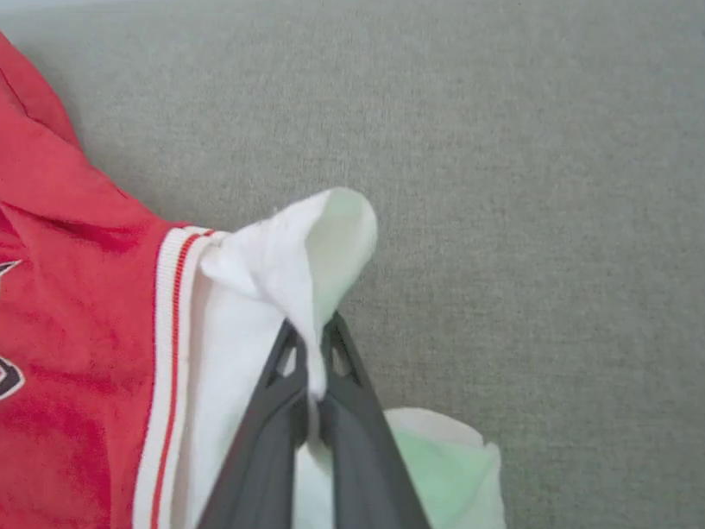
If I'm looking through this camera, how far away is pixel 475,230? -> 7.2 inches
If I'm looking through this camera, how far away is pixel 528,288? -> 6.8 inches
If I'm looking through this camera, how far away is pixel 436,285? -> 6.8 inches
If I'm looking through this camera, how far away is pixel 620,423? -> 5.9 inches
